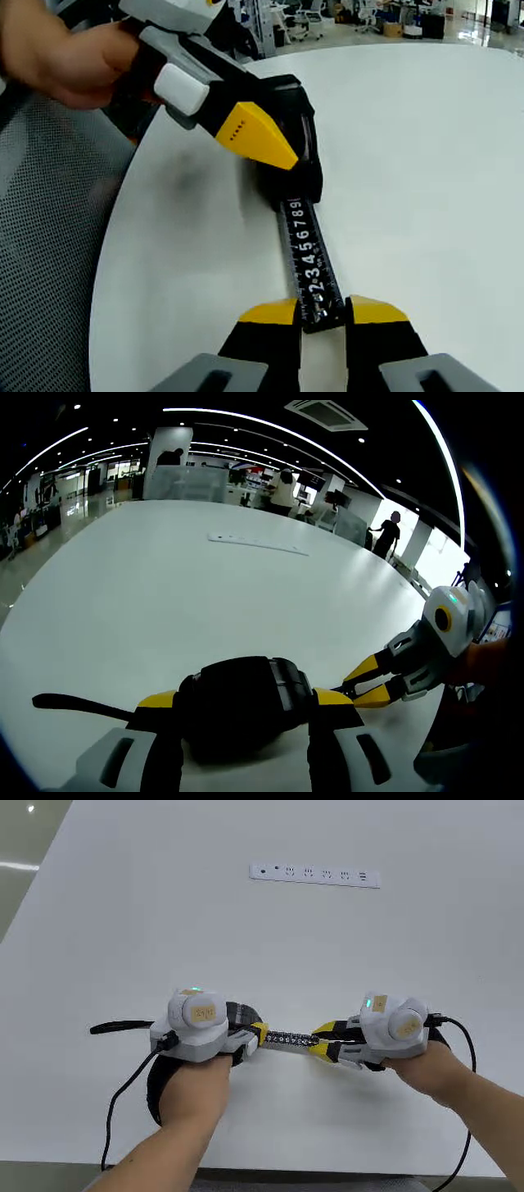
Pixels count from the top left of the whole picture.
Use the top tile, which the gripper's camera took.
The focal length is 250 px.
depth to the case at <297, 141> ... 161 mm.
depth to the surface at <396, 19> ... 3253 mm.
depth to the surface at <170, 281> ... 168 mm.
depth to the surface at <161, 300> ... 159 mm.
